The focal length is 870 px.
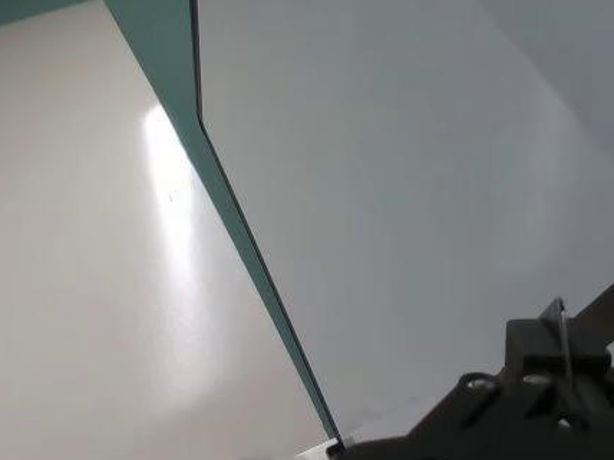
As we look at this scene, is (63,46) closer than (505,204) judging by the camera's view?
No

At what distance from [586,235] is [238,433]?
997mm

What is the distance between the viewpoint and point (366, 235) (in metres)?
0.559

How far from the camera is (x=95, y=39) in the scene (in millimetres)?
1797

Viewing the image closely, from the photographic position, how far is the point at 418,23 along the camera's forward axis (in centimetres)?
38.1

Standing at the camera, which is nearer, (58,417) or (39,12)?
(58,417)

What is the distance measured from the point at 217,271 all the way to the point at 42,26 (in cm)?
74.2

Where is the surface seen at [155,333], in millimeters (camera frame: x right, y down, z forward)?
(-236, 161, 1368)

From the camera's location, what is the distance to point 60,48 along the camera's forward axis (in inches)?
70.05

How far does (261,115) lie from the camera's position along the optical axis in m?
0.717

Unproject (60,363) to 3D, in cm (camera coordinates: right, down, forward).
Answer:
(-37.3, 20.2, 134.2)

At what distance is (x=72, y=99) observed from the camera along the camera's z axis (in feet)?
5.544

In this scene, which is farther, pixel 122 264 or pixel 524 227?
pixel 122 264

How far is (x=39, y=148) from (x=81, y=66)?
0.225 m

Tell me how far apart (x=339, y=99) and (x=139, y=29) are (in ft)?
4.963

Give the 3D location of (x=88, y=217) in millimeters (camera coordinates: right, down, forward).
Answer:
(-378, -23, 1516)

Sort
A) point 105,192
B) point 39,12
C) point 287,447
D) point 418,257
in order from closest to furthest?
1. point 418,257
2. point 287,447
3. point 105,192
4. point 39,12

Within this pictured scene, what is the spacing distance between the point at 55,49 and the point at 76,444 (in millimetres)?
868

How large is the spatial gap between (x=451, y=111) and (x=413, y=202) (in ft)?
0.292

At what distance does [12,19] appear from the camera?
6.305 ft

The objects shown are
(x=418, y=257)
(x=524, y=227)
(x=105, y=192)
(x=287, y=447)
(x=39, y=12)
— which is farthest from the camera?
(x=39, y=12)

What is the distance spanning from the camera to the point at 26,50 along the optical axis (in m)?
1.773

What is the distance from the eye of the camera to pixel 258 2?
0.608 metres
